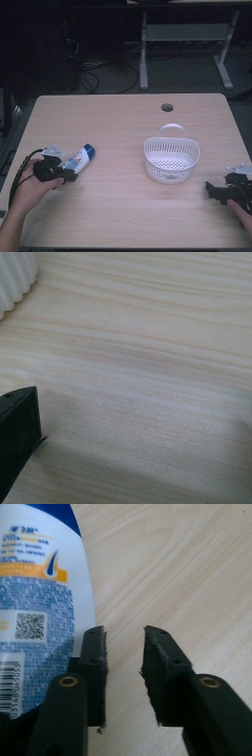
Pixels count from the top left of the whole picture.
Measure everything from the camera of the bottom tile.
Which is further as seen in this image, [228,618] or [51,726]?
[228,618]

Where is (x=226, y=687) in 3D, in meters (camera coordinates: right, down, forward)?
(0.030, 0.017, 0.071)

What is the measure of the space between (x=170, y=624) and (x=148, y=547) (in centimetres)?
6.4

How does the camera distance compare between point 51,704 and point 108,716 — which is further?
point 108,716

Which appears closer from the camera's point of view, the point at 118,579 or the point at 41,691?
the point at 41,691

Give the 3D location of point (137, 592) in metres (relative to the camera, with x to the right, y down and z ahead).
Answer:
(0.008, -0.026, 0.163)

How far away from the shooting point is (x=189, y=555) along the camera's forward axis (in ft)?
0.607

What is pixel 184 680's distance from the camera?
7.7 centimetres

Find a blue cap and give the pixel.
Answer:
(62, 514)

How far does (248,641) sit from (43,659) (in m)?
0.143

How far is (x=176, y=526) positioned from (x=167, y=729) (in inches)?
6.11

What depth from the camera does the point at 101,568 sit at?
16.3 centimetres

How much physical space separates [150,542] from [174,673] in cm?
13.3

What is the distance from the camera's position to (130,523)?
0.183 meters

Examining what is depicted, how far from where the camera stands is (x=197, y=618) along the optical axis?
0.167 meters

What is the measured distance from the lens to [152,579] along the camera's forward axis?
169 mm

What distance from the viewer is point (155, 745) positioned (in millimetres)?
133

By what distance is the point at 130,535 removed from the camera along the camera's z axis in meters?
0.179
